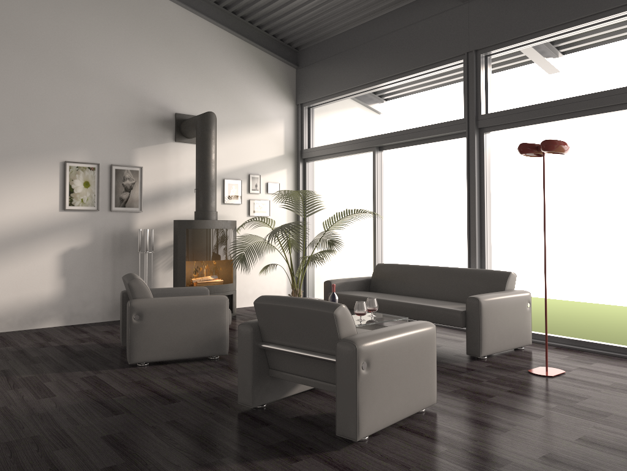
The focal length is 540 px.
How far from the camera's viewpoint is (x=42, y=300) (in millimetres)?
6201

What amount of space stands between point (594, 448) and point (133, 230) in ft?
18.5

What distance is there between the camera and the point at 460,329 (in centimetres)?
602

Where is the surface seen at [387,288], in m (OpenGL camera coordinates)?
(0.85, -0.85, -6.23)

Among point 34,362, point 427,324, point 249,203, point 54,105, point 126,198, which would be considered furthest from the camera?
point 249,203

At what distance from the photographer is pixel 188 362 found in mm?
4574

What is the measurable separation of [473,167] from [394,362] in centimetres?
348

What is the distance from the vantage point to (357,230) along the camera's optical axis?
9255 millimetres

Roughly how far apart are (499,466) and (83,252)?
213 inches

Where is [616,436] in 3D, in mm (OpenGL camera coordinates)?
(1628, -1189, -2911)

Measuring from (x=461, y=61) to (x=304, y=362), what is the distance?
4.34 metres

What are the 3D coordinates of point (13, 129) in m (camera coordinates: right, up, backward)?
(-3.35, 0.94, -6.06)

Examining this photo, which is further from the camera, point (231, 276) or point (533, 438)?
point (231, 276)

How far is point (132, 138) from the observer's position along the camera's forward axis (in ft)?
22.6

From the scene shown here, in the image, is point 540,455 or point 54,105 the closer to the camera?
point 540,455

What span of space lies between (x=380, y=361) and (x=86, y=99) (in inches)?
207

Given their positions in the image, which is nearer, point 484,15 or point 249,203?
point 484,15

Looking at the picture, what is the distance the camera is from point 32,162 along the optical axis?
6168 millimetres

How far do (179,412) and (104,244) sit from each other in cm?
386

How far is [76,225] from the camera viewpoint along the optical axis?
6.44 meters

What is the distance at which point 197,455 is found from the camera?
268 cm

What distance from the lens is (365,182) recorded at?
30.8 feet

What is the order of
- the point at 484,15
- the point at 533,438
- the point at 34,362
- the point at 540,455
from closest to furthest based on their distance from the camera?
the point at 540,455
the point at 533,438
the point at 34,362
the point at 484,15
